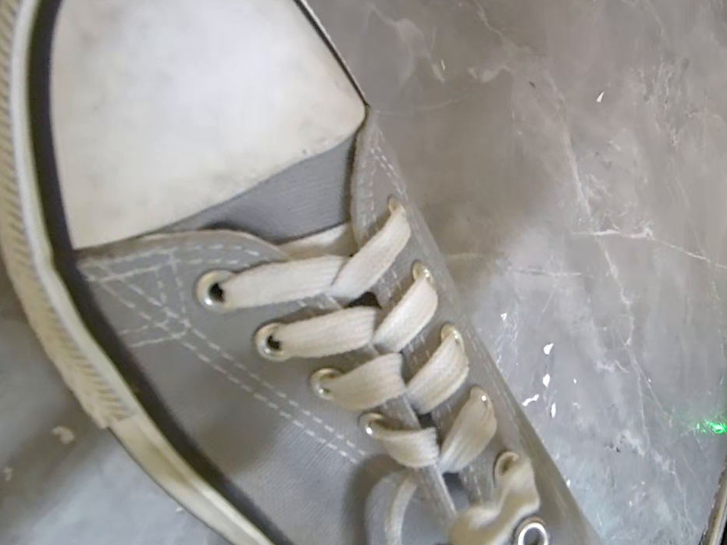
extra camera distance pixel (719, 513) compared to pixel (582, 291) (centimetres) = 6.1
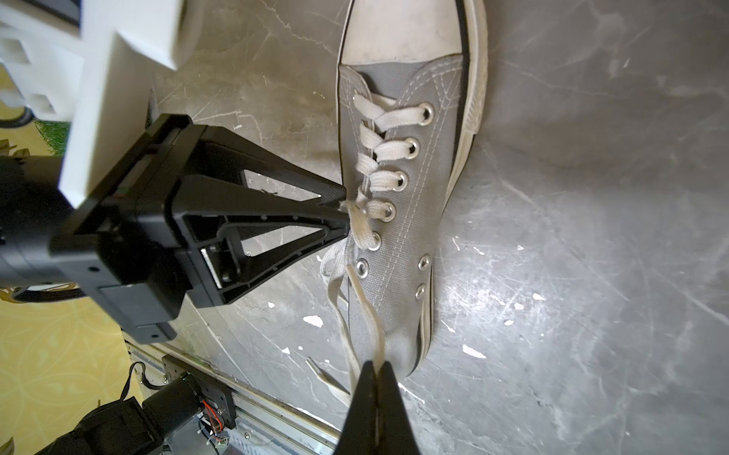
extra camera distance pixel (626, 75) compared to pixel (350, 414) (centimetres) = 5.1
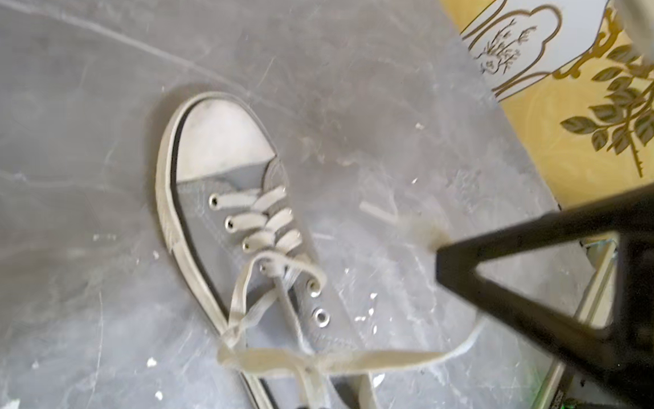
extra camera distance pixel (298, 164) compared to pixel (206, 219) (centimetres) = 9.1
